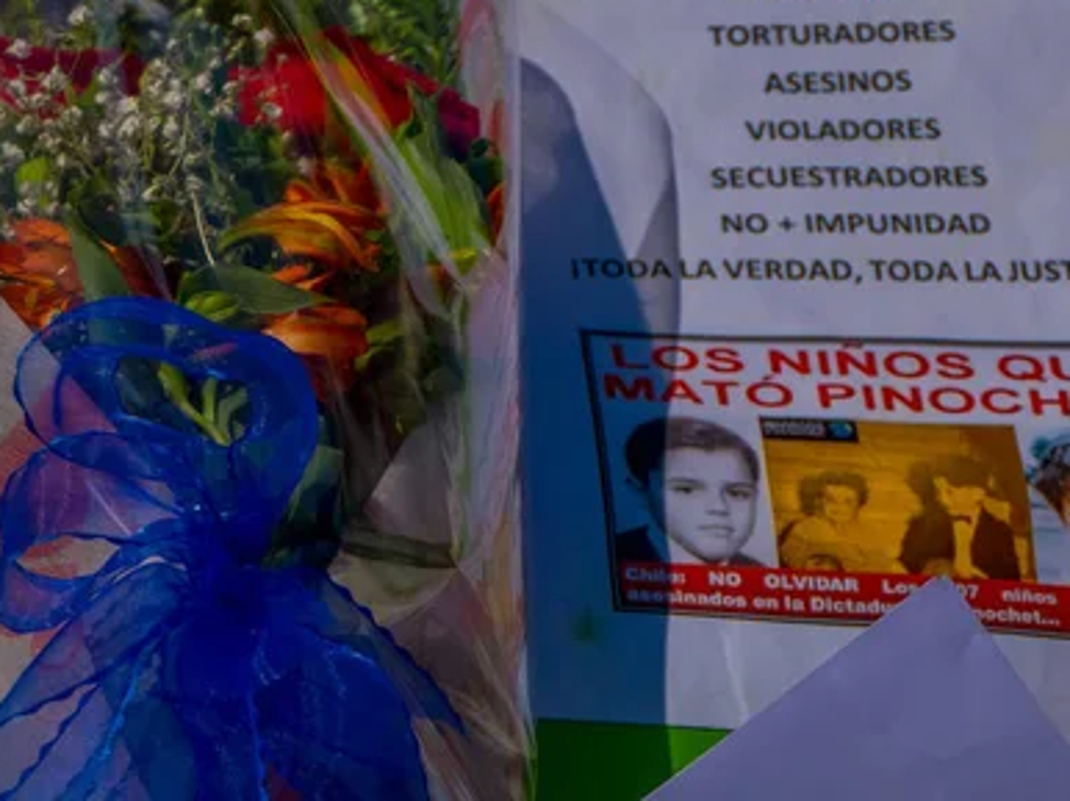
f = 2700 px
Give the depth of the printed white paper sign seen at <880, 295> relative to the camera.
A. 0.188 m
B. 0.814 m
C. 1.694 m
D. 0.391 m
B. 0.814 m
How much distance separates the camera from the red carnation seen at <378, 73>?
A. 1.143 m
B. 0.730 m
B. 0.730 m
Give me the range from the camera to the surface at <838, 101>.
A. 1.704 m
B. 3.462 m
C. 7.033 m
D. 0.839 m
D. 0.839 m
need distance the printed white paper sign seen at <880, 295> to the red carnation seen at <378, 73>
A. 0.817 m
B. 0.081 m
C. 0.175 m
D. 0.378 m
C. 0.175 m
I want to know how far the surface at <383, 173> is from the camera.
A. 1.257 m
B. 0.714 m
B. 0.714 m
